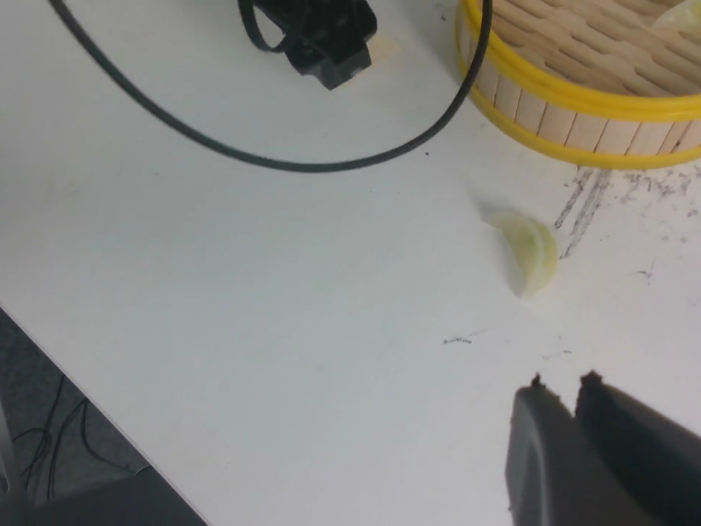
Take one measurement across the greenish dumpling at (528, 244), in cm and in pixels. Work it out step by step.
Actual size ≈ 5.1 cm
Edges: (513, 212), (546, 284)
Size in pixels = √((546 - 513)² + (284 - 212)²) = 79 px
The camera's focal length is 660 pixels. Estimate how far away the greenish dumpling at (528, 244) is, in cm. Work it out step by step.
Depth = focal length · actual size / size in pixels = 660 · 5.1 / 79 = 42.6 cm
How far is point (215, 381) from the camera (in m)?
0.429
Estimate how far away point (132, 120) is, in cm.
52.8
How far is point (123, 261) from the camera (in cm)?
47.6
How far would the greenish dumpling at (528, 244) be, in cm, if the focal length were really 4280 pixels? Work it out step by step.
Depth = focal length · actual size / size in pixels = 4280 · 5.1 / 79 = 276.3 cm
